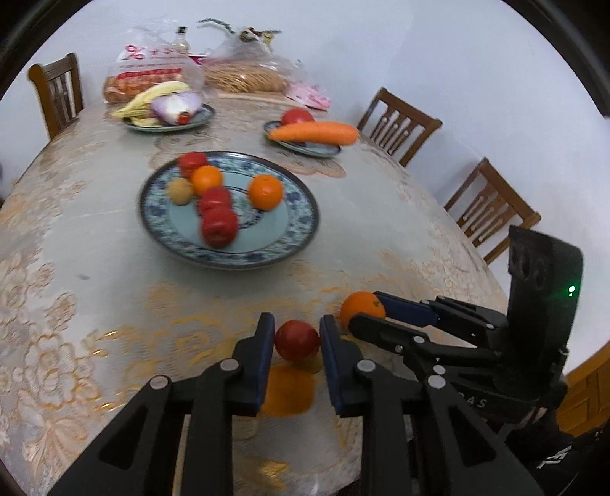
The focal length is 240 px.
point column 165, row 355 camera depth: 12.2 cm
point column 347, row 421 camera depth: 12.9 cm
point column 414, row 281 camera depth: 24.4 cm
point column 418, row 289 camera depth: 23.8 cm
point column 371, row 335 camera depth: 14.5 cm
point column 405, row 118 camera depth: 93.5 cm
